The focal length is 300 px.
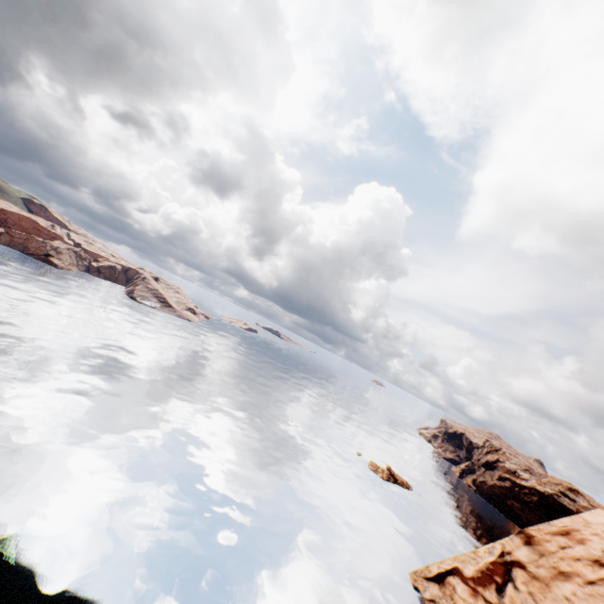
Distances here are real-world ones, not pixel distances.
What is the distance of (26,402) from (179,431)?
60.2 feet

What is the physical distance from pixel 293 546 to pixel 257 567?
6088 mm

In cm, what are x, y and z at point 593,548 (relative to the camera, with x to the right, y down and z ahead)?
(3263, 2766, 3384)

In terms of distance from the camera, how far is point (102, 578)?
69.7 ft

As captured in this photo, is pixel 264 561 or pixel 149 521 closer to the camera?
pixel 149 521

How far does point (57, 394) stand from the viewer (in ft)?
128

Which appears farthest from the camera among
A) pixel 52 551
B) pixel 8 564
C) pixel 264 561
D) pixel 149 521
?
pixel 264 561

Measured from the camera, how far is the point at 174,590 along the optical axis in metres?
22.8

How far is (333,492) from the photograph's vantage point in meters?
48.8

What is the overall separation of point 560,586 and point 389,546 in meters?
18.5

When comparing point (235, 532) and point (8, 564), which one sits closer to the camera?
point (8, 564)

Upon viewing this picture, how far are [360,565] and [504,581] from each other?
18086 mm

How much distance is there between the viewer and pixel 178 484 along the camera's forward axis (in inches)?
1329

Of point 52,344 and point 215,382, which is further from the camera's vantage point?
point 215,382

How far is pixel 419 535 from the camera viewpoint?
159ft

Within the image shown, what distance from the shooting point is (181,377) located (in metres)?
65.5

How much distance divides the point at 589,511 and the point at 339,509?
31.4 m

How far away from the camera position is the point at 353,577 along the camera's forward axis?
1293 inches

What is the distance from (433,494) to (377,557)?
41074 millimetres

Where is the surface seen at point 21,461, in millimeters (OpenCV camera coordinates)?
(-25160, 14335, 27062)

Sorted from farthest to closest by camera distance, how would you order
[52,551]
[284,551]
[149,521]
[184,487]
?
[184,487], [284,551], [149,521], [52,551]

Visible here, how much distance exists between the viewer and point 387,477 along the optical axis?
65250 millimetres

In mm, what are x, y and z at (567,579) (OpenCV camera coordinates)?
(29140, 30485, 33125)
